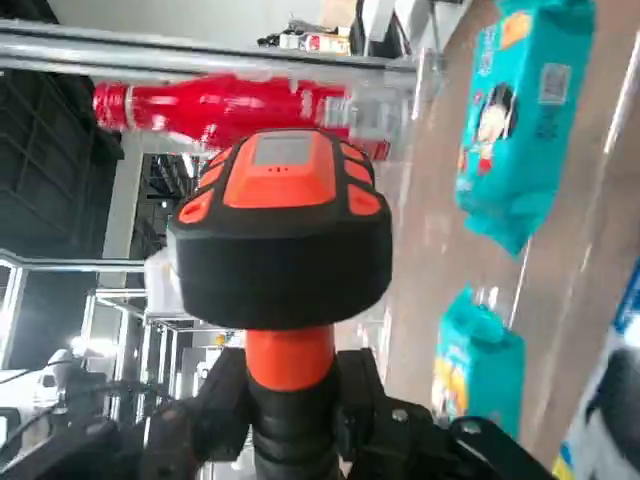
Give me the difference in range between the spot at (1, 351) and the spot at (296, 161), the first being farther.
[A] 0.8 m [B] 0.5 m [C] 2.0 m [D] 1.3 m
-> D
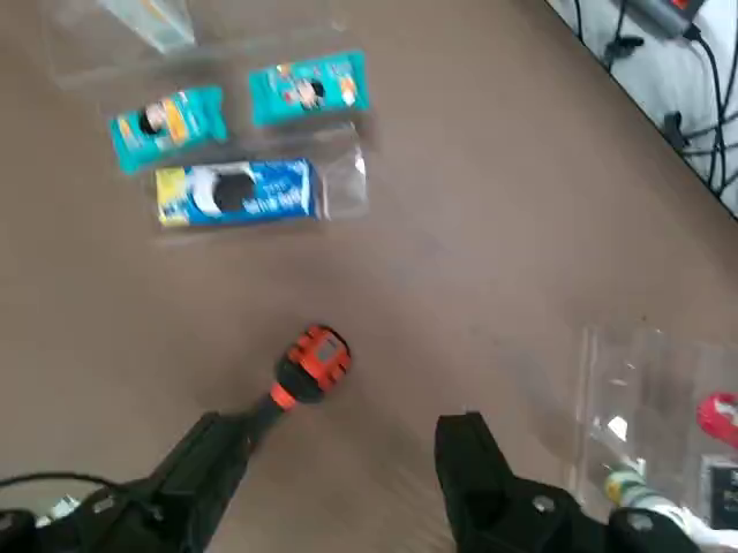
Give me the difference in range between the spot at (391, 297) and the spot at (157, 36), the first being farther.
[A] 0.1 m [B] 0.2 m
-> B
